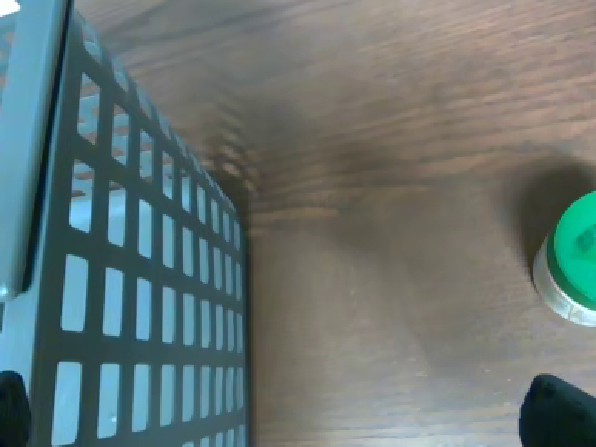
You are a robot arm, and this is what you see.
distance from camera to the spot at pixel 444,342?
(A) 100.7 cm (B) 59.4 cm (C) 35.1 cm (D) 170.6 cm
-> C
What's the spatial distance between the spot at pixel 561,161 and the spot at pixel 532,65?
(A) 28.9 cm (B) 8.1 cm (C) 15.3 cm
-> B
Along the viewing direction, how far away is the spot at pixel 28,17?
(A) 14.7 cm (B) 22.0 cm
-> A
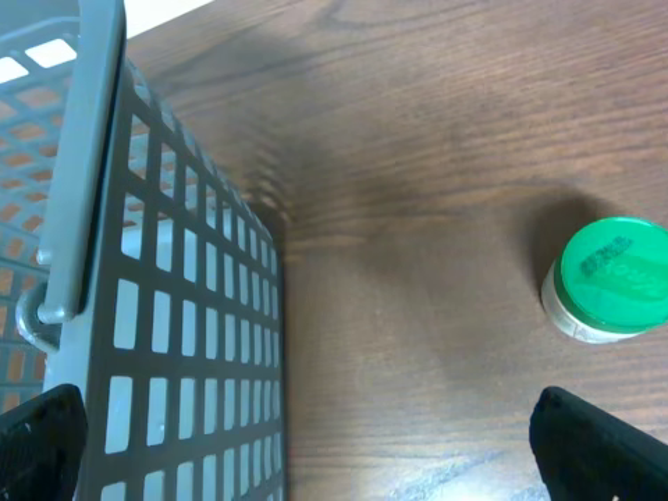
distance from camera to the spot at pixel 59,88?
(A) 15.5 cm (B) 24.4 cm
-> B
What's the spatial distance between the spot at pixel 498,206 and the spot at pixel 128,74?
(A) 15.3 cm (B) 29.5 cm (C) 7.9 cm
-> B
Along the viewing direction, how far away is the spot at pixel 128,74?
(A) 36.0 cm (B) 17.9 cm
-> B
